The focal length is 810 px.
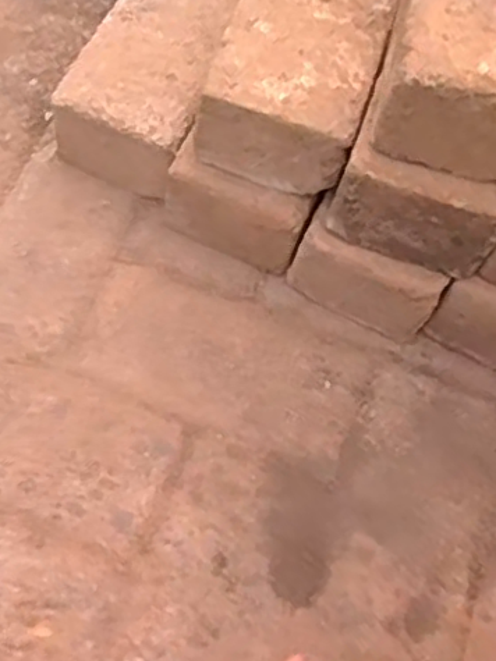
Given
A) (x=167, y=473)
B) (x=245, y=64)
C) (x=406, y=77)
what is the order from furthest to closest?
(x=167, y=473) > (x=245, y=64) > (x=406, y=77)

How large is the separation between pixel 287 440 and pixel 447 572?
0.138 meters

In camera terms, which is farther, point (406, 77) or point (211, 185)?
point (211, 185)

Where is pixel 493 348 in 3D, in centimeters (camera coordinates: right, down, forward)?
(17.5, 1.2, 59.3)

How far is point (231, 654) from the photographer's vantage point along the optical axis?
1.717ft

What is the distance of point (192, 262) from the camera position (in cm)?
62.8

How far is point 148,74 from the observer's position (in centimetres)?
59.3

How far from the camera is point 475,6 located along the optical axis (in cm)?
44.4

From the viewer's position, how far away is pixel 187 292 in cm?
61.8

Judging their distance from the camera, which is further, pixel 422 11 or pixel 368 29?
pixel 368 29

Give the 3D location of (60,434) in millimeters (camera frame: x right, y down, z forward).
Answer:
(-133, 74, 565)

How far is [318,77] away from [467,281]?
0.169 m

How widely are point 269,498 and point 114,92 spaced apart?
0.313m

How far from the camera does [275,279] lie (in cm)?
62.9

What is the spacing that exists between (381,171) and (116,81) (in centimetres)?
22.0

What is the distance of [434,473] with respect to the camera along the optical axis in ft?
1.927

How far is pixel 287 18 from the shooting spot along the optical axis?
0.525 meters

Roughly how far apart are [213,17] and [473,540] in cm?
43.0

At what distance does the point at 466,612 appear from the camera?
0.554 metres

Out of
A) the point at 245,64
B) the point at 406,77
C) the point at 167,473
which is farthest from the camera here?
the point at 167,473

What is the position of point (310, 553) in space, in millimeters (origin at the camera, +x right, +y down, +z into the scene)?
(41, 151, 557)

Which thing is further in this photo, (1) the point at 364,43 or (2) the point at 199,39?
(2) the point at 199,39

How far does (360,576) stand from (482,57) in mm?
337
